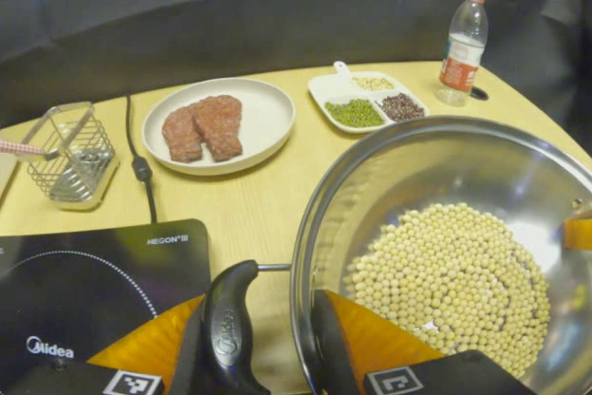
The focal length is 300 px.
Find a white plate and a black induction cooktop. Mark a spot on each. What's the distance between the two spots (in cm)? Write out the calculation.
White plate: at (269, 111), depth ~ 44.0 cm
Black induction cooktop: at (66, 290), depth ~ 19.5 cm
Difference in the image plane ~ 27.1 cm
Depth difference = 44.0 - 19.5 = 24.5 cm
Total distance = sqrt(difference in the image plane**2 + depth difference**2) = sqrt(27.1**2 + 24.5**2) = 36.5 cm
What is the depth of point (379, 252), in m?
0.210
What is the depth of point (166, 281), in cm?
20.4
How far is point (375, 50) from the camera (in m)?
0.542
